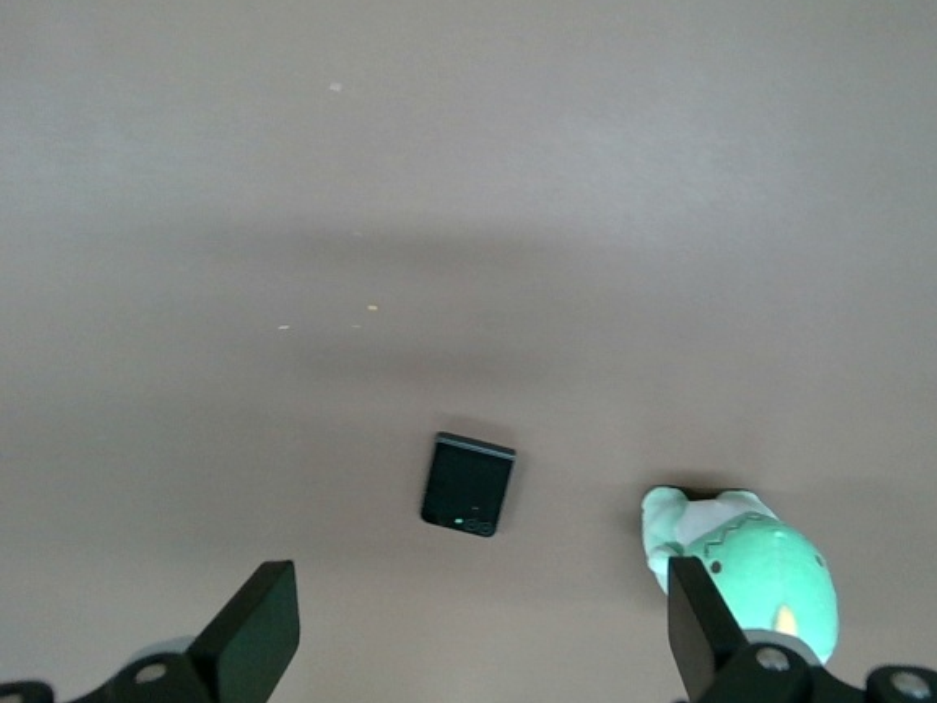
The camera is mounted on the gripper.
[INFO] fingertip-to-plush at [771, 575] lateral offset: Right 0.17m
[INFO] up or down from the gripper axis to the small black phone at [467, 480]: Down
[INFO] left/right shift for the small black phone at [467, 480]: Left 0.04m
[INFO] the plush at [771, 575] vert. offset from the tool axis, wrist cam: Down 0.11m
